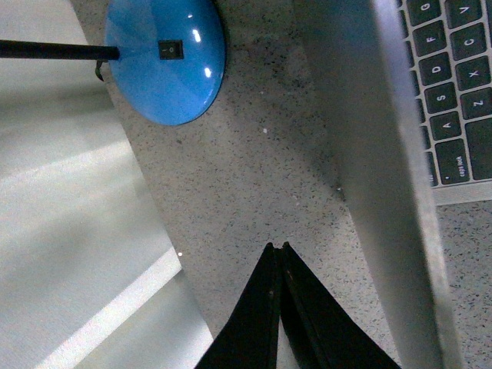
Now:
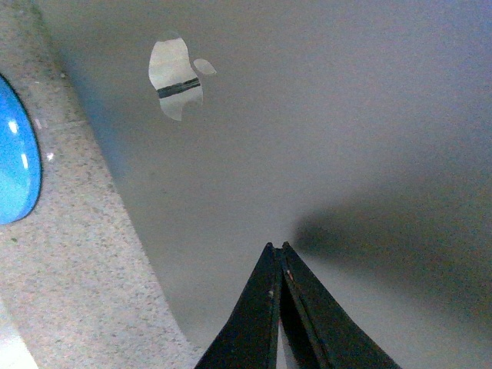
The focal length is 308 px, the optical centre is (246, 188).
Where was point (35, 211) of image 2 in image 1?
[208, 113]
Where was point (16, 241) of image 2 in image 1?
[181, 142]
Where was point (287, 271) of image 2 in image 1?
on the gripper
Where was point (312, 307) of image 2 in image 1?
on the gripper
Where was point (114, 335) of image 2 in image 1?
[267, 223]
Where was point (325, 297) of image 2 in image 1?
on the gripper
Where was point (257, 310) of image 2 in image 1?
on the gripper
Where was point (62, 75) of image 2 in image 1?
out of view
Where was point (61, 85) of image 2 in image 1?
out of view
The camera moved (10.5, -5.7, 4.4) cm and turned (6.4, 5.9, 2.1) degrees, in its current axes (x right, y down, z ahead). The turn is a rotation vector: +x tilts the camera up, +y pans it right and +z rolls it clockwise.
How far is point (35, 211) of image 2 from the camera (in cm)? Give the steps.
Same point in image 1: (208, 113)
Lens distortion: small
With the camera's turn undone = (208, 113) rotated by (-6.4, -5.9, -2.1) degrees = (174, 150)
Disparity in x = 174 − 35 = 139 px
Pixels from centre = 174 − 246 = -72 px
Depth = (focal length × move right − pixels from centre × move ahead) ÷ disparity = (308 × 10.5 − (-72) × 4.4) ÷ 139 = (3234 − (-316.8)) ÷ 139 = 3550.8 ÷ 139 = 25.5 cm
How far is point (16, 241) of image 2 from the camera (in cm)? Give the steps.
Same point in image 1: (181, 142)
Lens distortion: small
With the camera's turn undone = (181, 142) rotated by (-6.4, -5.9, -2.1) degrees = (147, 179)
Disparity in x = 147 − 16 = 131 px
Pixels from centre = 147 − 246 = -99 px
Depth = (focal length × move right − pixels from centre × move ahead) ÷ disparity = (308 × 10.5 − (-99) × 4.4) ÷ 131 = (3234 − (-435.6)) ÷ 131 = 3669.6 ÷ 131 = 28.0 cm
